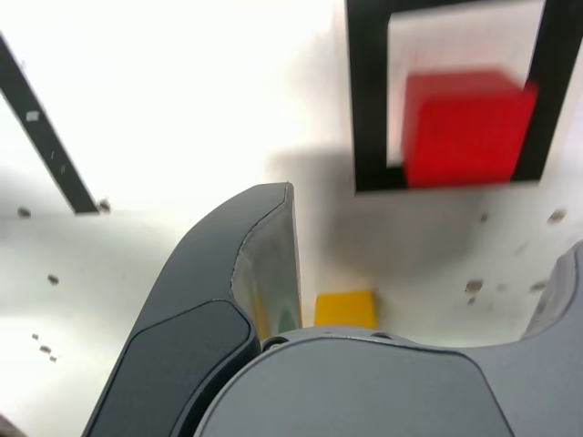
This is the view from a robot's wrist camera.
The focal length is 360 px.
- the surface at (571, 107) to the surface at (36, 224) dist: 0.330 m
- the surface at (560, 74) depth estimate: 0.157 m
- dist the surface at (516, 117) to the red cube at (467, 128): 0.017 m
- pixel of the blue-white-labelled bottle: not in view
